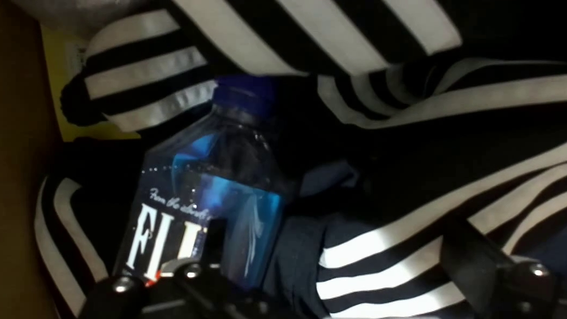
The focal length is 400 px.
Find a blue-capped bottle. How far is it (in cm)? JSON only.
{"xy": [212, 177], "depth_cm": 15.6}
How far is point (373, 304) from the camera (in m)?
0.196
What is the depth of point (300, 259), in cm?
20.6
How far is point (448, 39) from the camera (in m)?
0.114
